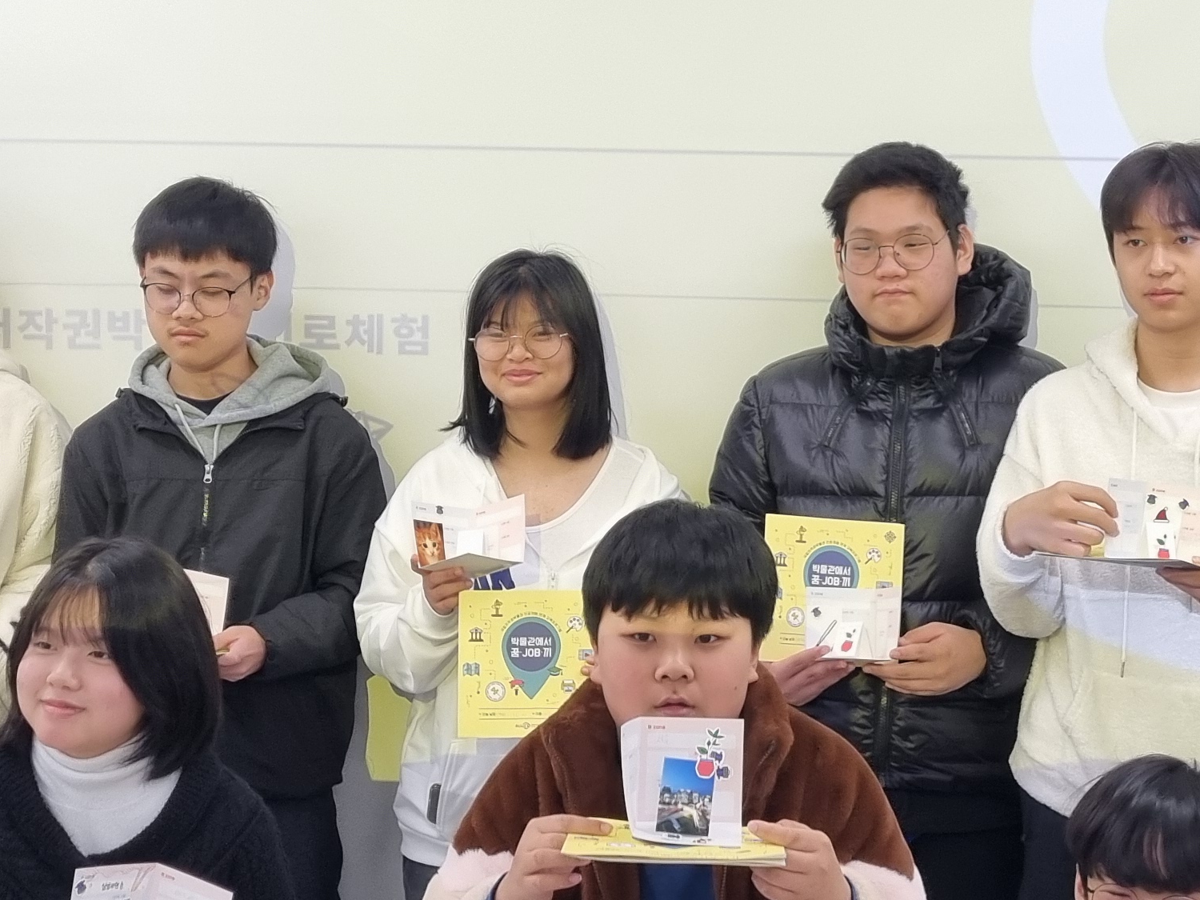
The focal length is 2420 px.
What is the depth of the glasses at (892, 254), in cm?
318.6
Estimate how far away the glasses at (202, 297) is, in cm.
324.6
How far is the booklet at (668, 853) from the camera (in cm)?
237.5
